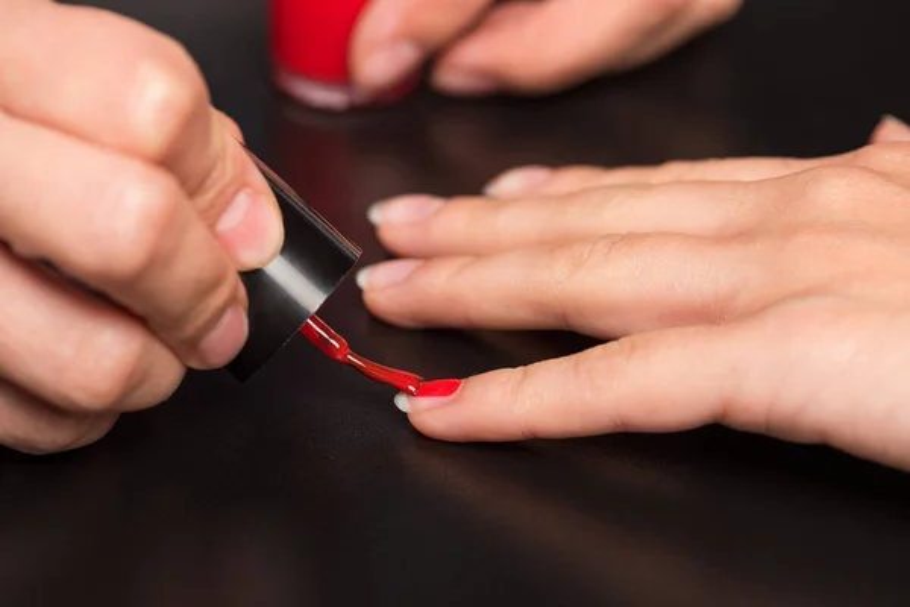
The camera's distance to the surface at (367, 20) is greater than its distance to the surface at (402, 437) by 66 mm.
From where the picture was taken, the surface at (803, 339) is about 275 mm away.
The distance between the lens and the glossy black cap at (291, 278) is 261 mm.
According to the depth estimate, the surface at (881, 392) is 271 mm from the camera.
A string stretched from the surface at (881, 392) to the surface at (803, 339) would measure 14 mm.
